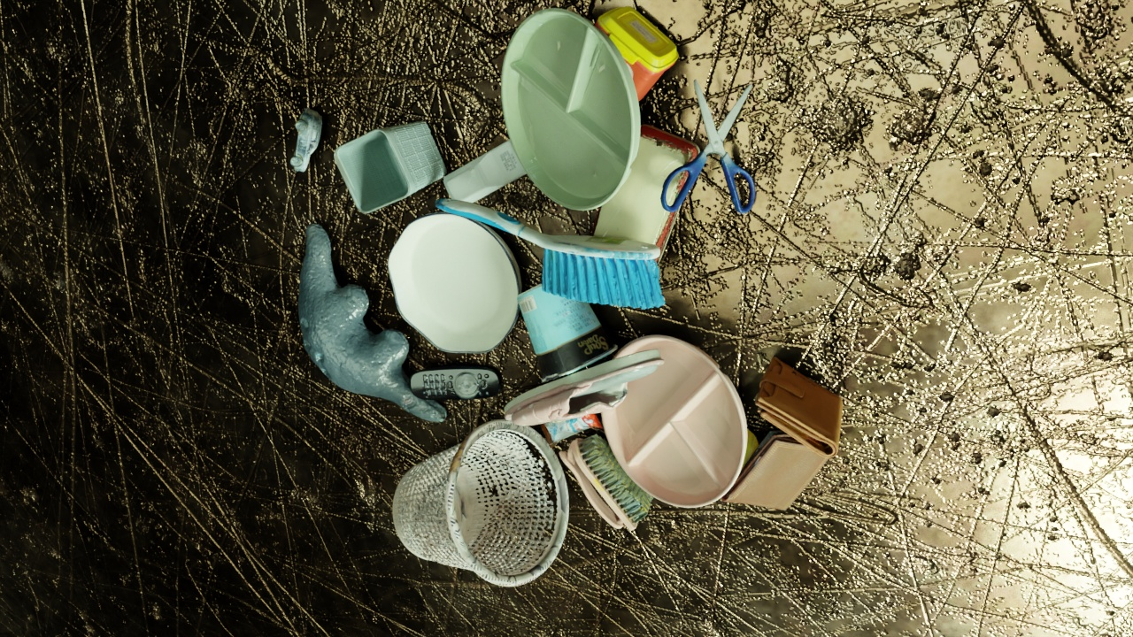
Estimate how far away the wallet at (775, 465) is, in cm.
103.0
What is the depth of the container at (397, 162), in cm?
106.4
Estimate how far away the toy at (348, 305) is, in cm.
122.6
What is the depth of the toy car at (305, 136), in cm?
114.9
